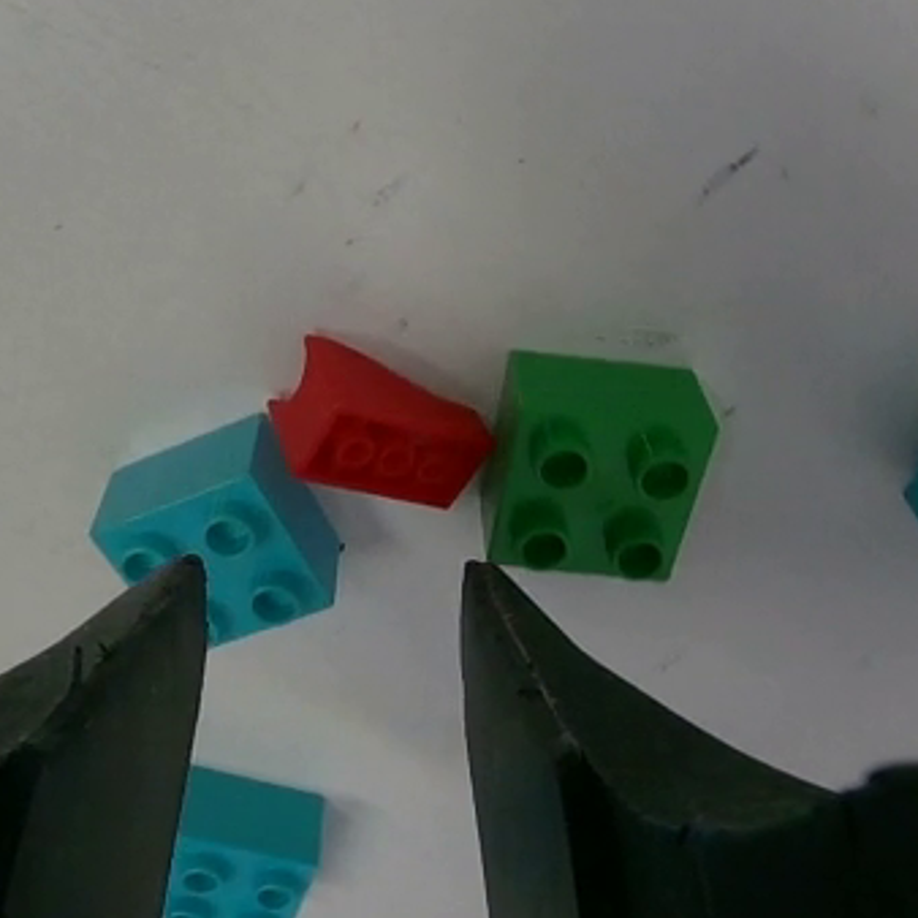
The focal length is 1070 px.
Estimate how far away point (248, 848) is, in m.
0.226
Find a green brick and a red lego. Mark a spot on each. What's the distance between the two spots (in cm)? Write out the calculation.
Green brick: pixel (596, 471), depth: about 17.0 cm
Red lego: pixel (359, 427), depth: about 17.1 cm
Offset in the image plane: about 3.8 cm
Depth offset = 17.1 - 17.0 = 0.1 cm
Distance = sqrt(offset in the image plane^2 + depth offset^2) = sqrt(3.8^2 + 0.1^2) = 3.8 cm
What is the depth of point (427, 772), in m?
0.238
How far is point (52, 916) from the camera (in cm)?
8.1
